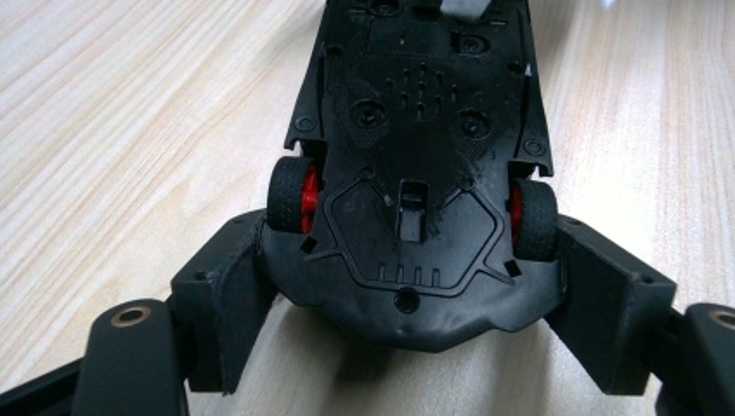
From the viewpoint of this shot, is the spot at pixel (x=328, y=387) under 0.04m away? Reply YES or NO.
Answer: NO
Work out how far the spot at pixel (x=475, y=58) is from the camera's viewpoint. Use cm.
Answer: 9.4cm
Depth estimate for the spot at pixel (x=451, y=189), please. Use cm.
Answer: 7.9cm
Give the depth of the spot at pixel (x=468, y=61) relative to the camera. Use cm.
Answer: 9.4cm
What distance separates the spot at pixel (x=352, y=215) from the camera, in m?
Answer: 0.077m
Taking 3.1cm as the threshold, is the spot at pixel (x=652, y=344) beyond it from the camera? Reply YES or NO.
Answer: YES
